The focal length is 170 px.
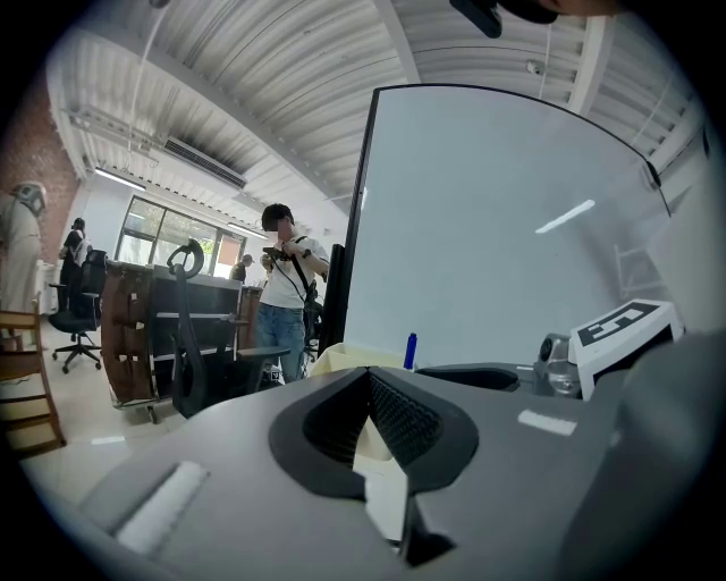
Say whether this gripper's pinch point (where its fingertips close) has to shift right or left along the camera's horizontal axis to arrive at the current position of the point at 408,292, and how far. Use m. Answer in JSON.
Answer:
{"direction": "right", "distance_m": 0.062}

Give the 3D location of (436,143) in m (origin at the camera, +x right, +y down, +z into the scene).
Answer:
(0.151, -0.306, 0.280)

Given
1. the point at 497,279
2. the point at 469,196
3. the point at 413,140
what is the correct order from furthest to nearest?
the point at 413,140
the point at 469,196
the point at 497,279

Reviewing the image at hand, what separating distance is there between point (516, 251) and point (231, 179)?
3267 mm

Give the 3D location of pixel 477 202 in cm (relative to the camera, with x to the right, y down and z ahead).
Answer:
(19.4, -14.9, 24.5)

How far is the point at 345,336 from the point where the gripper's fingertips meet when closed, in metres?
0.180

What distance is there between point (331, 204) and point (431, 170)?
3028 millimetres

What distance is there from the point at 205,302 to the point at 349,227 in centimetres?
144.8

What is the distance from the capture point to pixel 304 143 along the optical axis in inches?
67.49

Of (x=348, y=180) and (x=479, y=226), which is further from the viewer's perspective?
(x=348, y=180)

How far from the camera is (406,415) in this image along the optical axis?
6.9cm

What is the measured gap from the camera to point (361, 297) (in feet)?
0.938

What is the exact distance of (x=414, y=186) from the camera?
283 mm

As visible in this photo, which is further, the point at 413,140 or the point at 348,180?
the point at 348,180

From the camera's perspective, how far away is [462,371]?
0.453 ft

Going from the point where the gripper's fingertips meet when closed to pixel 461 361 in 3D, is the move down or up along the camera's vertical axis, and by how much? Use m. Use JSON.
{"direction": "down", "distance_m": 0.056}

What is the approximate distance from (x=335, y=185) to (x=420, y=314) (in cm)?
300.7

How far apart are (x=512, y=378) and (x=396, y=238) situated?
9.70 inches

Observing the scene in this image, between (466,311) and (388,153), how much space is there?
34.8 cm

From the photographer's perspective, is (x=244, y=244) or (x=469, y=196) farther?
(x=244, y=244)

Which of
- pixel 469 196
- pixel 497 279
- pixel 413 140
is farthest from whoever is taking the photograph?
pixel 413 140

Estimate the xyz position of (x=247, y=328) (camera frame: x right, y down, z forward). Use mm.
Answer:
(-1111, 380, 1431)

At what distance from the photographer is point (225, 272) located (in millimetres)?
3562

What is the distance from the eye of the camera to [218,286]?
113.0cm

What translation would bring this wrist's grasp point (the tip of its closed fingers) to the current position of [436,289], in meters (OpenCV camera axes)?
(0.103, -0.052, 0.142)

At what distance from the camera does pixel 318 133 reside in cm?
155.8

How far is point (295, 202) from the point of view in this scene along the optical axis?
10.231ft
